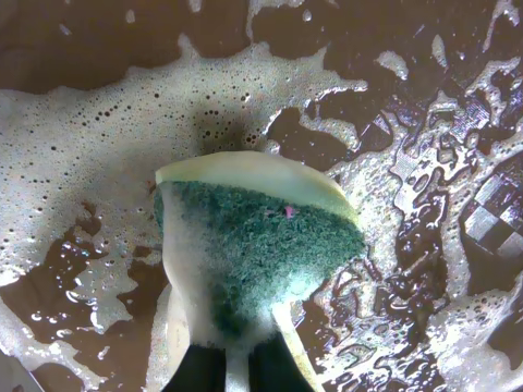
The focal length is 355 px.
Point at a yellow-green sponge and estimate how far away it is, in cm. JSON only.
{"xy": [257, 245], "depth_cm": 8.0}
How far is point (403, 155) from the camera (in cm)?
12.0
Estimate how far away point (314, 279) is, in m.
0.087
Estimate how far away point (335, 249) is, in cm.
8.8
